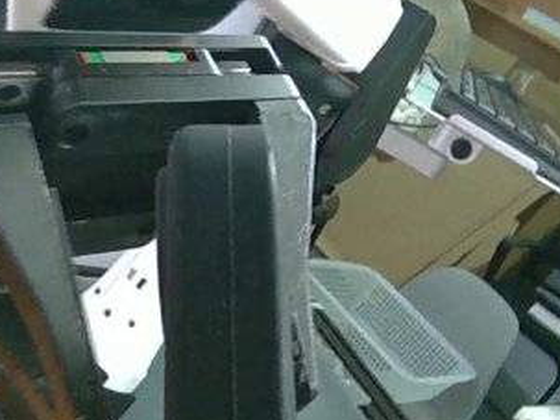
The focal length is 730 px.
When you look at this picture and think about how far things are from the camera, which would you say is nearer, pixel column 320, row 282 or the case at column 224, row 367?
The case at column 224, row 367
Guess how far pixel column 400, row 193 is from the lens. Roughly is fine.
10 feet
Looking at this photo, what's the depth of pixel column 335, row 291? Roughly is fine.
5 feet
How far off is pixel column 352, row 272 from whoever took this picture? Roughly is fine.
5 feet
Determine whether pixel column 346, row 345 is positioned farther from the camera than pixel column 69, row 400. Answer yes or no.
Yes
What is the true 3D distance from the case at column 224, row 367 to pixel column 400, row 193? Roughly is fine.
10 feet
Judge whether pixel column 252, row 350 lies more than 0.1 feet away from the camera. Answer yes or no.
Yes
